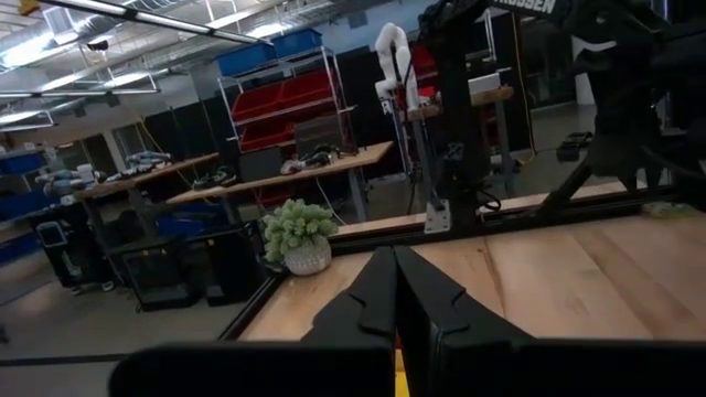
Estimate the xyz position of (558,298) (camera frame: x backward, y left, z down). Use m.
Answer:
(-0.449, -0.258, 0.123)

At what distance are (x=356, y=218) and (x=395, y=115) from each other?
90.2 centimetres

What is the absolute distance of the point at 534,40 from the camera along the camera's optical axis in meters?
3.989

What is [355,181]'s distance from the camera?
276.9cm

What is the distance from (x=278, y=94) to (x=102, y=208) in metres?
1.986

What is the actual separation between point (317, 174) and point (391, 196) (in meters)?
1.229

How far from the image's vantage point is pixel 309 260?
678mm

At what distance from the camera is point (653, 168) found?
449 mm

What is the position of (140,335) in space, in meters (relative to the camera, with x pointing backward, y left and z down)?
(-2.382, 1.446, 0.903)

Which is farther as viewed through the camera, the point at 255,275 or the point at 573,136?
the point at 255,275

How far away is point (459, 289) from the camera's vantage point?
0.076 m

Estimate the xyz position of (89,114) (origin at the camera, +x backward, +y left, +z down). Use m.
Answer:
(-4.547, 3.416, -1.126)

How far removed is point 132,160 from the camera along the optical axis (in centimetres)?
358.9

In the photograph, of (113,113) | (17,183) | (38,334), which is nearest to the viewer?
(38,334)

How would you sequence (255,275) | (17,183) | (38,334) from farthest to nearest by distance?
(17,183)
(38,334)
(255,275)

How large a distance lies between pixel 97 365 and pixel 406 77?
8.523 feet

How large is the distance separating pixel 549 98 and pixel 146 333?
14.996ft

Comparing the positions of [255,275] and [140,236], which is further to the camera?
[140,236]

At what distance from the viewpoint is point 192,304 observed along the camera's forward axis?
2628 mm

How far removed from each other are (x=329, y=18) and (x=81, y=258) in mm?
3617

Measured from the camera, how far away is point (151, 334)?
2361 millimetres

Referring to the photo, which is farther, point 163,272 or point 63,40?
point 63,40

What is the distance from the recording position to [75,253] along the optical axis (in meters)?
3.348
